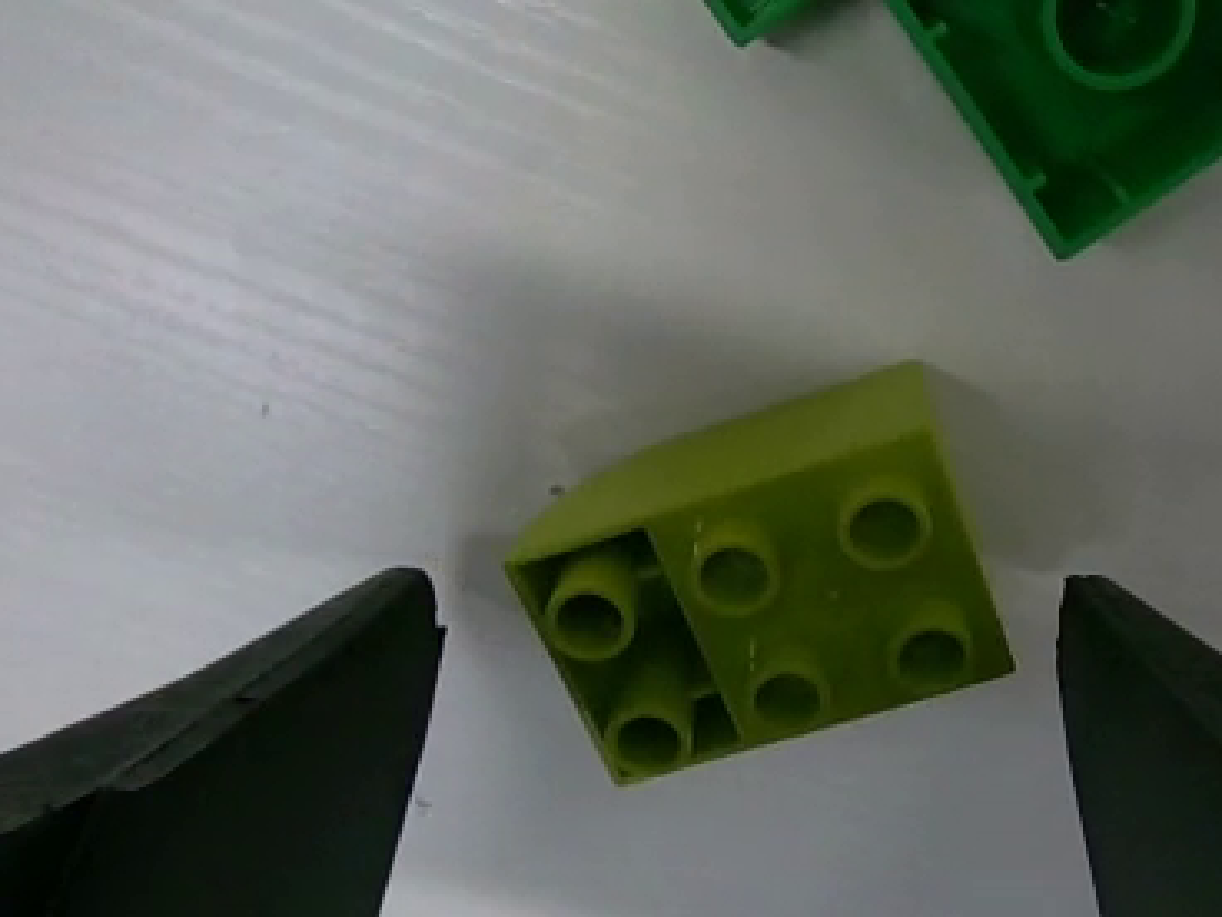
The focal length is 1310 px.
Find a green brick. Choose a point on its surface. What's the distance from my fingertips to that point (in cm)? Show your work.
Where the fingertips would meet: at (741, 603), depth ≈ 14.9 cm
Green brick: at (768, 579), depth ≈ 12.9 cm
Forward = object depth − fingertip depth = 12.9 − 14.9 = -2.0 cm
Right of the fingertips ≈ 0.3 cm
Down from the fingertips ≈ -0.5 cm
Total distance = √(forward² + right² + down²) = √((-2.0)² + 0.3² + (-0.5)²) = 2.1 cm
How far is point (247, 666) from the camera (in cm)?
11.0
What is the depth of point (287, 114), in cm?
13.6
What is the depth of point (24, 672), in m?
0.17
